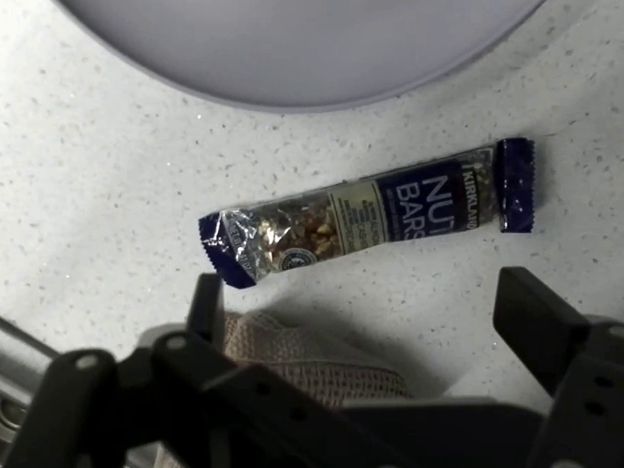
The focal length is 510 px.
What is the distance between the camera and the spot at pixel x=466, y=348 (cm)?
30 centimeters.
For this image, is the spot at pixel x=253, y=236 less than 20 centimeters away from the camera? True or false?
False.
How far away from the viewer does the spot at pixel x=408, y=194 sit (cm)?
24 centimeters.
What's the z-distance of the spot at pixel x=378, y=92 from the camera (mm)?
226 millimeters.
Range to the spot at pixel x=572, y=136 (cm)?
26 centimeters.
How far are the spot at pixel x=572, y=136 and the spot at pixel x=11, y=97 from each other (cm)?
27 centimeters.
